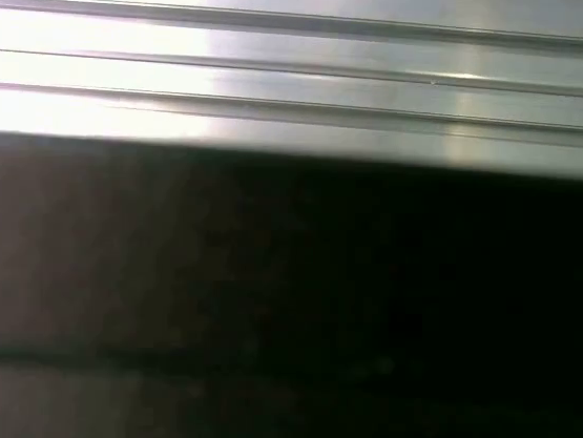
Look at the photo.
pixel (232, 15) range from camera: 18.4 cm
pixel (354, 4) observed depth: 18.2 cm
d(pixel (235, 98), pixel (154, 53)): 4.1 cm
